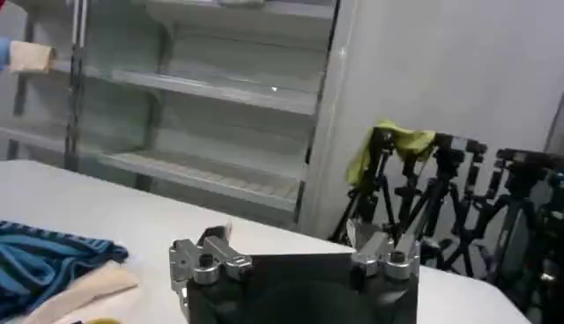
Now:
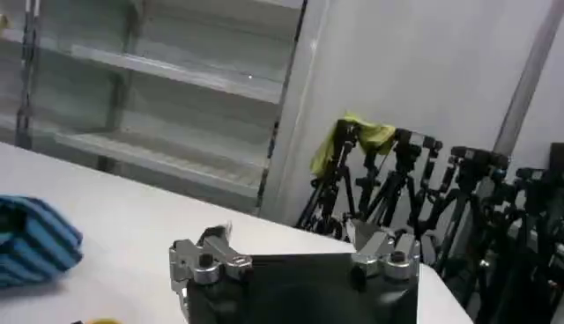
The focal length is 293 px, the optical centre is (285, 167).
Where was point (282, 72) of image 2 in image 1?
[314, 83]
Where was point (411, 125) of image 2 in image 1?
[449, 128]
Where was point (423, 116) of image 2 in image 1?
[462, 119]
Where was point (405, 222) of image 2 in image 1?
[450, 231]
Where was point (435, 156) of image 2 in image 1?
[480, 160]
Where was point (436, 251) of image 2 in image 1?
[487, 262]
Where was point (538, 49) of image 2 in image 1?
out of view
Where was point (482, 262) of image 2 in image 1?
[544, 276]
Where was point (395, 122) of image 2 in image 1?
[431, 127]
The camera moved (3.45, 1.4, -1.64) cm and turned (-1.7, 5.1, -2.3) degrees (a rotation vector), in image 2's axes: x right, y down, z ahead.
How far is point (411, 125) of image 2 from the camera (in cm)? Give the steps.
In image 1: (449, 128)
Lens distortion: small
With the camera's turn undone = (449, 128) rotated by (1.7, -5.1, 2.3) degrees = (418, 127)
Shift in x = 418 - 411 = 7 px, too small to triangulate
Depth ≈ 154.8 cm
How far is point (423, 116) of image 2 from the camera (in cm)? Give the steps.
In image 1: (462, 119)
Lens distortion: small
With the camera's turn undone = (462, 119) rotated by (1.7, -5.1, 2.3) degrees = (431, 119)
Shift in x = 431 - 423 = 8 px, too small to triangulate
Depth ≈ 153.6 cm
